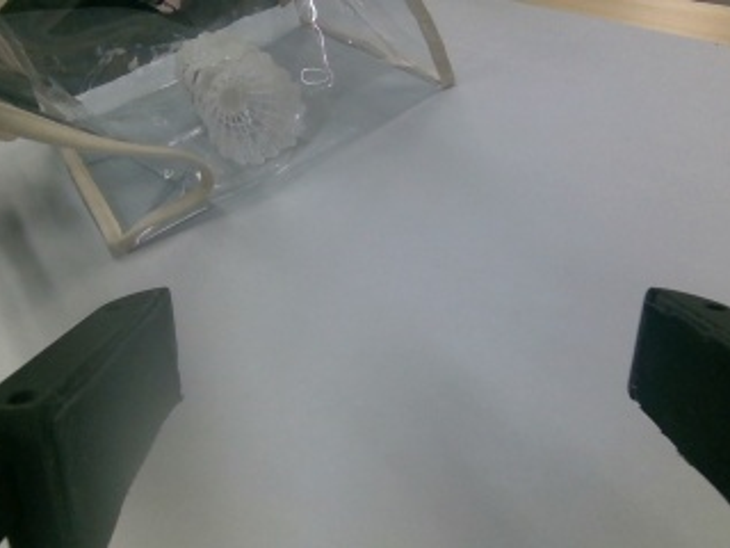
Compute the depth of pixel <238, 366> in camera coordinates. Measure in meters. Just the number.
0.214
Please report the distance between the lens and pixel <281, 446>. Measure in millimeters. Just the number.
186
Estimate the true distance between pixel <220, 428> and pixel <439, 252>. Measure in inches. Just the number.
4.9
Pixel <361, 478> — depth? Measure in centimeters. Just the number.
17.2
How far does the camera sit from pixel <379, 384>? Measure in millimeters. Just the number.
196
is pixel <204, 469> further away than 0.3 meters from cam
no
